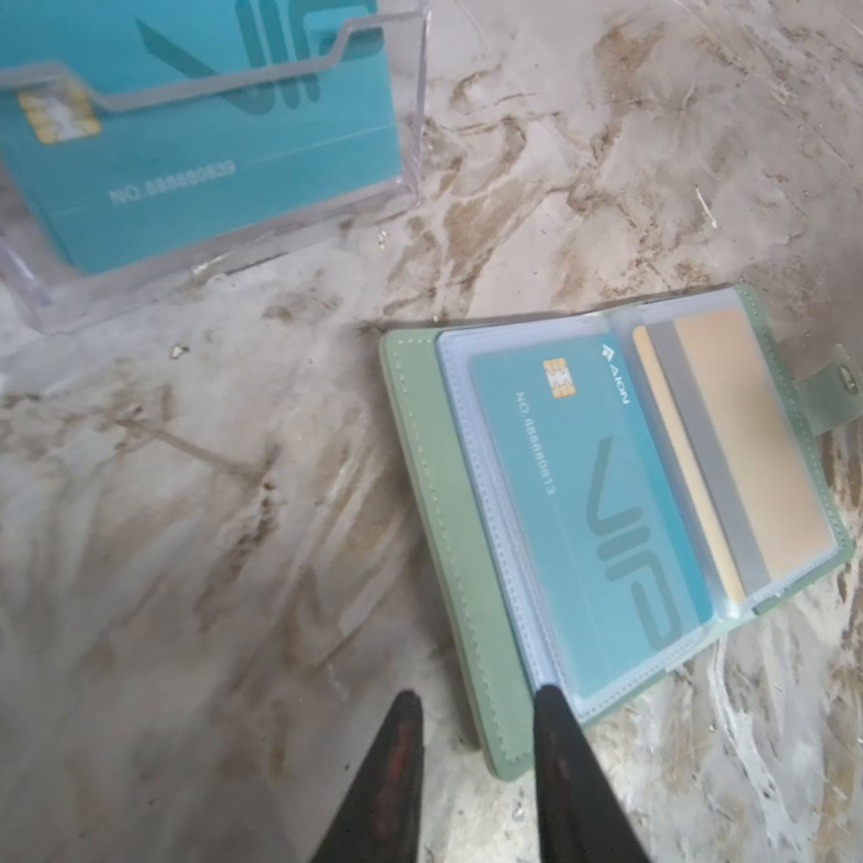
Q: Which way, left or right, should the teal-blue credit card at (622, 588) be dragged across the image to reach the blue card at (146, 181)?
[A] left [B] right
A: [A] left
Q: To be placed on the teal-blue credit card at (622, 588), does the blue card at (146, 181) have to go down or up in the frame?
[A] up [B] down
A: [B] down
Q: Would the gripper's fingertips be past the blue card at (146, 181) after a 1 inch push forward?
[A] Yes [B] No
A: [B] No
